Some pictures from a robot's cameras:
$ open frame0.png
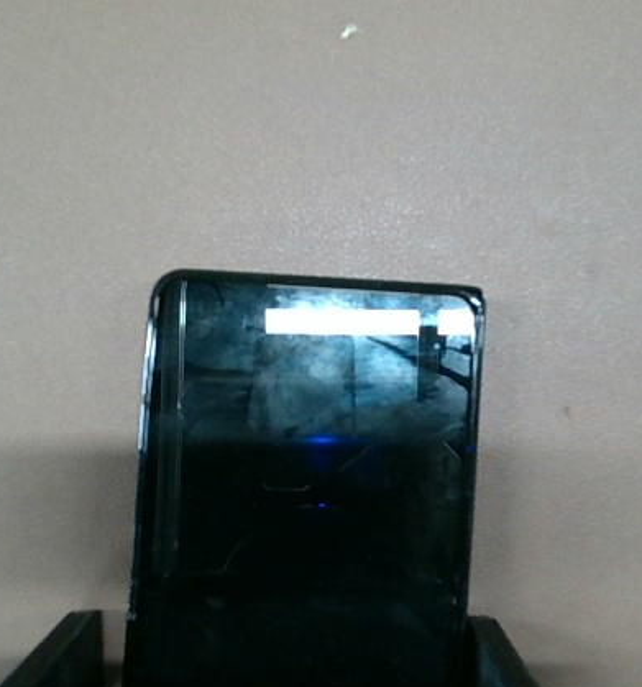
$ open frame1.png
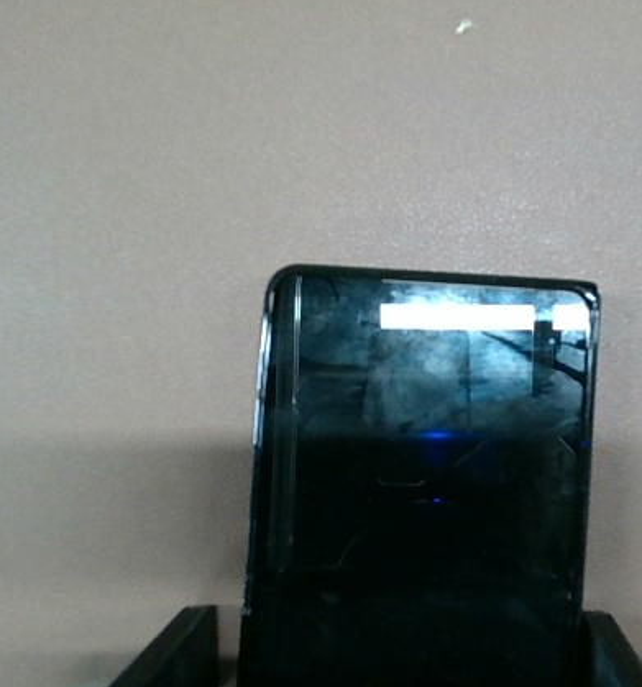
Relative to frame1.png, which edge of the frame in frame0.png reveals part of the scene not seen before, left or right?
right
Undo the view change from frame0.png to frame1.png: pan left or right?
right
